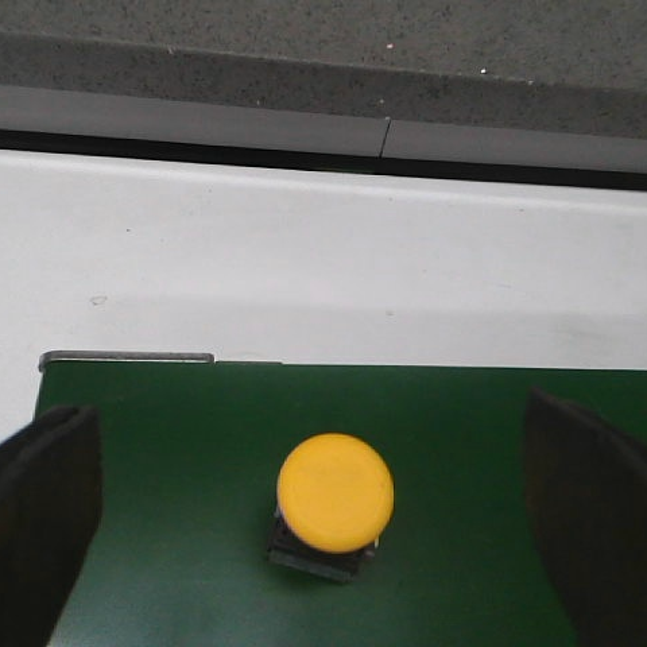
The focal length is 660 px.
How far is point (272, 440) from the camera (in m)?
0.298
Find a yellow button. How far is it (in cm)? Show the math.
Position in the image: (334, 484)
Edges: (335, 433), (335, 551)
Size in pixels = 551 - 433 = 118 px
True size ≈ 4.0 cm
Depth = focal length * true size / size in pixels = 660 * 4.0 / 118 = 22.4 cm
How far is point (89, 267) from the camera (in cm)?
41.4
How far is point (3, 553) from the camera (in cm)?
8.0
